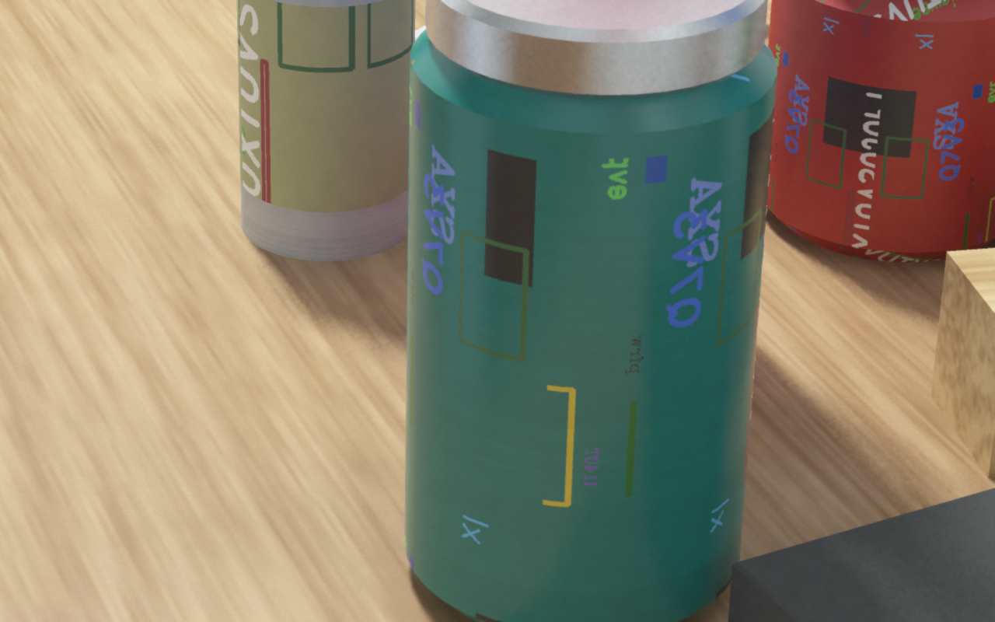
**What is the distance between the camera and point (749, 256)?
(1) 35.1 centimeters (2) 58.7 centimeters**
2

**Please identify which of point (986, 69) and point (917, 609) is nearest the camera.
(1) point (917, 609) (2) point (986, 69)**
1

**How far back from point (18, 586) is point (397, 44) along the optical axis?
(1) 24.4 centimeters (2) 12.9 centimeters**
2

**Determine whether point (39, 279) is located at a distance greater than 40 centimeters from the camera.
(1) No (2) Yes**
2

